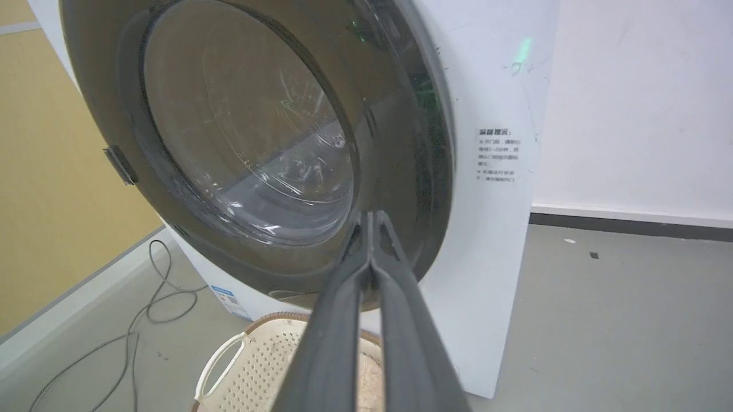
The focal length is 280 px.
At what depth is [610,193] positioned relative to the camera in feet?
2.232

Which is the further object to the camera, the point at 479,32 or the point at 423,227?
the point at 423,227

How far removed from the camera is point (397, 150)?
0.219 m

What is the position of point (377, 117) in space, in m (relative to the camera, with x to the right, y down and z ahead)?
(0.009, -0.066, 0.213)

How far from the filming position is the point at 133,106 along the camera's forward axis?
0.351 metres

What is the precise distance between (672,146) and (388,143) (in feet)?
2.458

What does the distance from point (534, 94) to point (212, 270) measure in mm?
623

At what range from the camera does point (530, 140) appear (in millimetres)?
209

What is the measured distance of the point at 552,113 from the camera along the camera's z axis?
0.629 metres

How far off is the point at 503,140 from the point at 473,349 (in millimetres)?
320

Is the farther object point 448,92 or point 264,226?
point 264,226

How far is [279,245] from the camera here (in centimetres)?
41.6

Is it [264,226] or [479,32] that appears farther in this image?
[264,226]

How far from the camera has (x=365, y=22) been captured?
0.176 m

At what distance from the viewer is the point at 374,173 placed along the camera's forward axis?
0.800 ft

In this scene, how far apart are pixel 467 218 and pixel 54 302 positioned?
1.217m

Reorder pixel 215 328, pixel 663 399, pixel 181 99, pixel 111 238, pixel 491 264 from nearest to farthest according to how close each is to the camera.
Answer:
pixel 491 264
pixel 181 99
pixel 663 399
pixel 215 328
pixel 111 238

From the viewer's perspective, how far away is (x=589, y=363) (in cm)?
50.0

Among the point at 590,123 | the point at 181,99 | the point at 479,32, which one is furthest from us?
the point at 590,123

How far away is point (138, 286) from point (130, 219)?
242 mm

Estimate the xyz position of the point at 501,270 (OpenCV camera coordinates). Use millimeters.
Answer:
(144, 70, 295)

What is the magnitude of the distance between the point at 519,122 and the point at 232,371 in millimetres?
557

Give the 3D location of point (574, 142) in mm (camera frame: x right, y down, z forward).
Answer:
(490, -145, 647)
